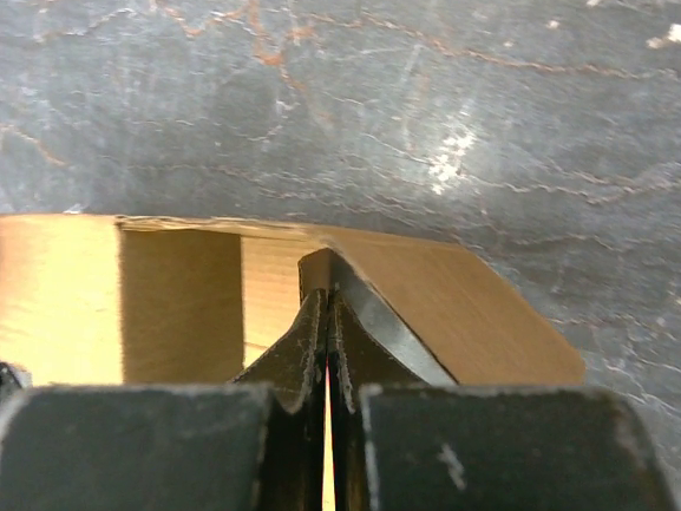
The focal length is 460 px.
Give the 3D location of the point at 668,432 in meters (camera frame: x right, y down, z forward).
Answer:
(0.092, 0.050, 0.131)

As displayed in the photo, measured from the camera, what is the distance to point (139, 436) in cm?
3.2

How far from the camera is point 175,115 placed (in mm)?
216

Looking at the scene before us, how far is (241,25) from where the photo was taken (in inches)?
7.42

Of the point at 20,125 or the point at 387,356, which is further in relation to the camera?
the point at 20,125

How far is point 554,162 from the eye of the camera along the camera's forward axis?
0.446 ft

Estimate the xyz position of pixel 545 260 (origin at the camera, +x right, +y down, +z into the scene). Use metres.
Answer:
(0.063, 0.001, 0.141)

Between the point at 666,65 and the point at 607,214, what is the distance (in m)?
0.041

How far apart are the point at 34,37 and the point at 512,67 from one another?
0.283 m

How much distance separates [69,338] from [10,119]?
257 mm

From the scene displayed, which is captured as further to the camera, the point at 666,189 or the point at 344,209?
the point at 344,209

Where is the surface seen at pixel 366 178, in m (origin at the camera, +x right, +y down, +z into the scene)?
(0.009, -0.028, 0.169)

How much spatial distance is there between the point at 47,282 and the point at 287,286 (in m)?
0.090

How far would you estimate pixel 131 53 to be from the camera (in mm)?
227

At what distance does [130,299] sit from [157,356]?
1.8 cm

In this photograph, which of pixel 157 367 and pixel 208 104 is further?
pixel 208 104

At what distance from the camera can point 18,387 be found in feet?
1.154

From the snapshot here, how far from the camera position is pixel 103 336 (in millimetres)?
114

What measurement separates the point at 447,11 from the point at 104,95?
0.189m

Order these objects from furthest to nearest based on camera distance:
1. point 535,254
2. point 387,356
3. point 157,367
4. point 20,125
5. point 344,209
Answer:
point 20,125
point 344,209
point 535,254
point 157,367
point 387,356

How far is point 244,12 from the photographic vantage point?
0.612 ft

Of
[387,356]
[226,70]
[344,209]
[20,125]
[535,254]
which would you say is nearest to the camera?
[387,356]

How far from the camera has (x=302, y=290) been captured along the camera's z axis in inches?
7.32
